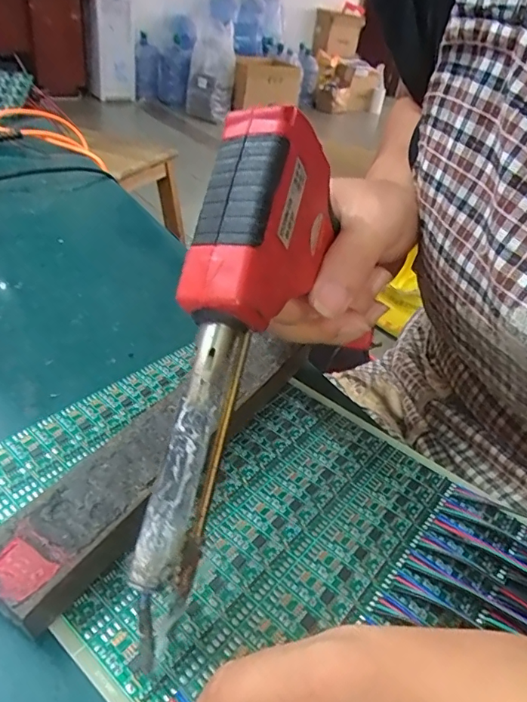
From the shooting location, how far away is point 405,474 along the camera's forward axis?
0.238 meters

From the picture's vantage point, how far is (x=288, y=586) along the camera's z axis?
18.6cm

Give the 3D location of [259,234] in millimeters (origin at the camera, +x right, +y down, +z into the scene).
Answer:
(-1, -38, 165)

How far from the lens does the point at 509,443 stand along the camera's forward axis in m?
0.269

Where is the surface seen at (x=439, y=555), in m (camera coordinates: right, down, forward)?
(0.071, 0.082, 0.203)

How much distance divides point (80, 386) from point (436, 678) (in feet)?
0.694

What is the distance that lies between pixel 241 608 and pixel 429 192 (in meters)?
0.195

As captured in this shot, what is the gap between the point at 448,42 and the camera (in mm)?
208

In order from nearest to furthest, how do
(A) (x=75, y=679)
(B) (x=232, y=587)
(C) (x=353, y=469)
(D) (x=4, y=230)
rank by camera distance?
(A) (x=75, y=679), (B) (x=232, y=587), (C) (x=353, y=469), (D) (x=4, y=230)

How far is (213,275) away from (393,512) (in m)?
0.132

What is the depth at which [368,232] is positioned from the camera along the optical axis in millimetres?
214

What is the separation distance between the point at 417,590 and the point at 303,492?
0.059 meters

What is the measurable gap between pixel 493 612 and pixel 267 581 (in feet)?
0.273

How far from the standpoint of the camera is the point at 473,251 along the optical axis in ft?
0.697

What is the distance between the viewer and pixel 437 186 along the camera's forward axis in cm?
22.9

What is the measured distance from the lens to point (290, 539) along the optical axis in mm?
202

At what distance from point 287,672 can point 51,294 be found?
0.276 metres

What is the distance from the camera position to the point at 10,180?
0.453m

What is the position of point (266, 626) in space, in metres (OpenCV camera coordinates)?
(0.001, 0.095, 0.173)

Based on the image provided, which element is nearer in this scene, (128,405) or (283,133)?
(283,133)

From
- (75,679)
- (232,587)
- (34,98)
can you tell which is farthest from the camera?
(34,98)

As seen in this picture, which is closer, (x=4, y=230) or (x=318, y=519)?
(x=318, y=519)
